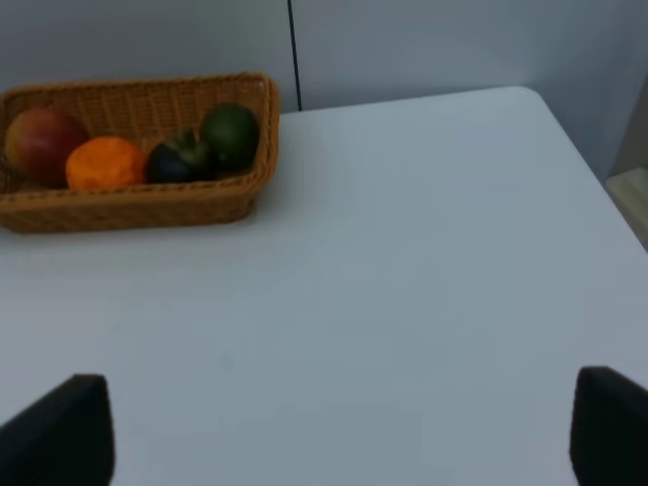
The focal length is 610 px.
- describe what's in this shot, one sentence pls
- A brown wicker basket holding a reddish round fruit, an orange one and two dark green items sits at the back left of a white table, with two dark gripper fingers at the bottom corners.
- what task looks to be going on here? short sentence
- It's not clear from this one frame, but the open gripper is over a table with a basket of produce and isn't holding anything visible.
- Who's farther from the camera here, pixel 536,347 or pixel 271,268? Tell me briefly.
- Pixel 271,268 sits farther back.
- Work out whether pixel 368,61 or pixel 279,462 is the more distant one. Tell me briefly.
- Farther: pixel 368,61
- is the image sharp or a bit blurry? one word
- Blurry
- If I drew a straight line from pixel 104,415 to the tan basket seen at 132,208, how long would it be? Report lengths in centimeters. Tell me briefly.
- Best guess: 44.8 centimetres.
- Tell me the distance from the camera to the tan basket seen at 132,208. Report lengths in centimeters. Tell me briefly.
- 54.1 centimetres, roughly.
